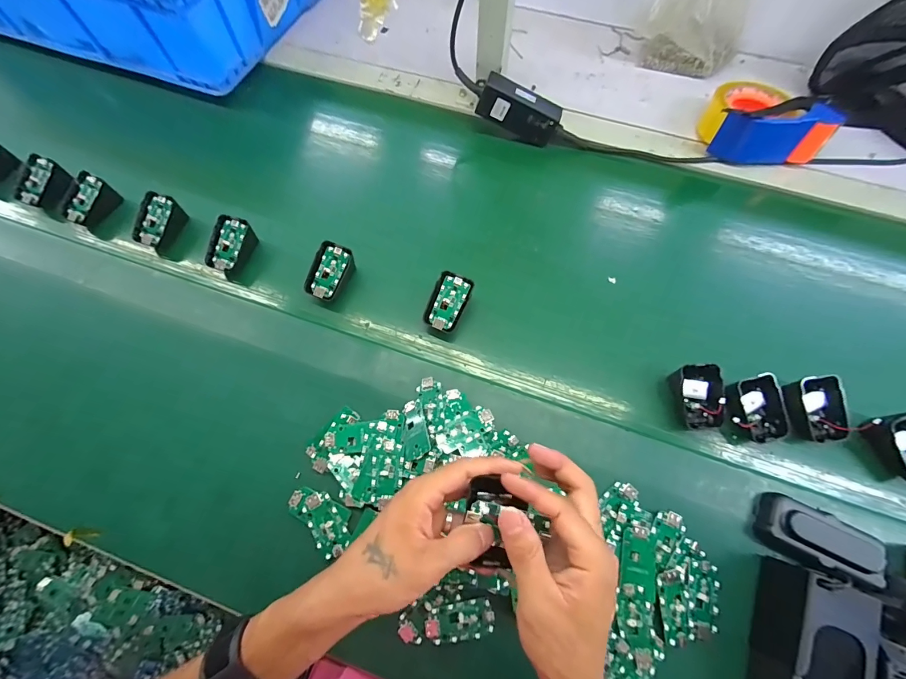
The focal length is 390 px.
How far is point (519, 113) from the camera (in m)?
0.533
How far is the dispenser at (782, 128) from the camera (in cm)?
54.4
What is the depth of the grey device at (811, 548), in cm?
37.5
